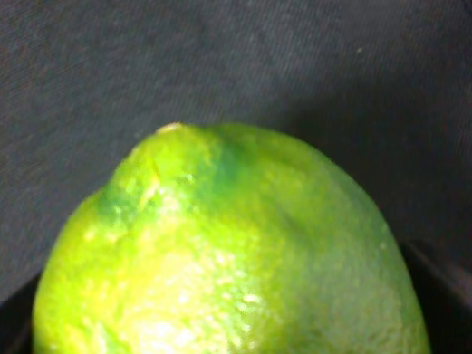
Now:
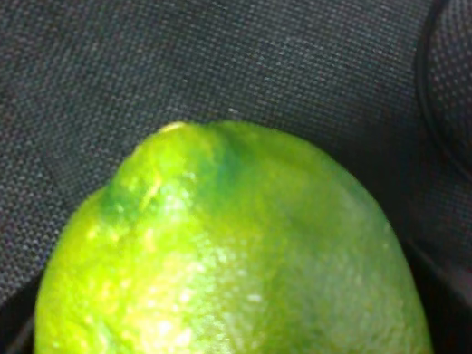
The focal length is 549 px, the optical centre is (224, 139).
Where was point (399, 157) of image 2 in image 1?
[443, 24]
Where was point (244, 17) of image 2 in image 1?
out of view
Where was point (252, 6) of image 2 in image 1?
out of view
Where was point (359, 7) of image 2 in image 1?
out of view
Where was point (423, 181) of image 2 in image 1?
[459, 41]
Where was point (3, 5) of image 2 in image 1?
out of view
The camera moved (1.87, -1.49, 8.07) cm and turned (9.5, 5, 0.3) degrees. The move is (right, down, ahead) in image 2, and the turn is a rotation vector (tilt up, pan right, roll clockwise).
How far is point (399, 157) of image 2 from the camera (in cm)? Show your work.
In image 1: (443, 24)
Lens distortion: small
With the camera's turn undone = (443, 24) rotated by (-9.5, -5, -0.3) degrees = (385, 118)
Parallax in y = 118 - 157 = -39 px
Pixels from centre = 118 - 139 = -21 px
Depth = (focal length * move down - pixels from centre * move ahead) / parallax = (549 * (-1.49) - (-21) * 8.07) / (-39) = (-818.01 - (-169.47)) / (-39) = -648.54 / (-39) = 16.6 cm
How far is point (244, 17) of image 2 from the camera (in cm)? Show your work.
In image 1: out of view, so can't triangulate
Depth by eye ≈ 16.3 cm
